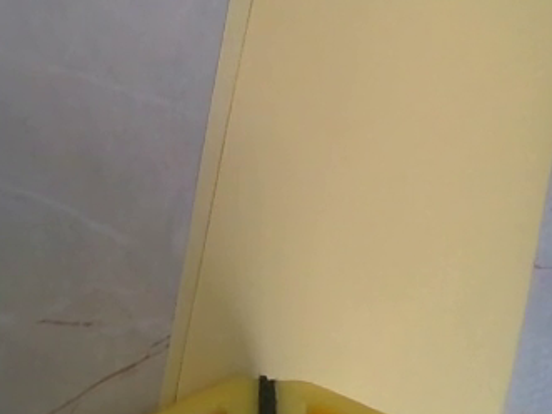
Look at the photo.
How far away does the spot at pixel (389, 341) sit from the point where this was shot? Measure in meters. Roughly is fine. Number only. 0.12
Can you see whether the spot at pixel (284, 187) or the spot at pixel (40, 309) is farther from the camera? spot at pixel (284, 187)
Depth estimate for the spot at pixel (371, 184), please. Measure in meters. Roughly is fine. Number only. 0.11
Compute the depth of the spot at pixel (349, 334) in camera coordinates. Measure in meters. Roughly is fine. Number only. 0.11
